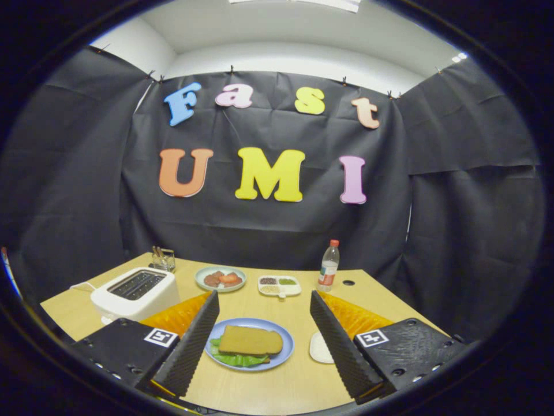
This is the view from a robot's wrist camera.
The estimated depth of the spot at (x=312, y=80) from the camera is 95.3 cm.
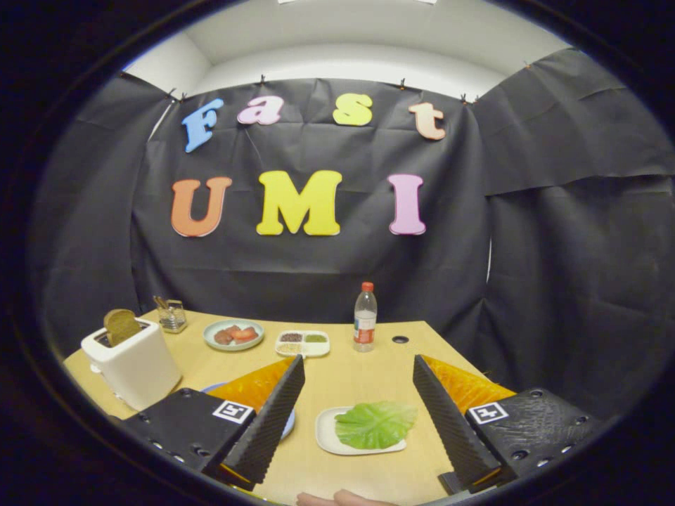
The estimated depth of the pale wooden table at (x=348, y=376) from the camera is 47.5 cm.
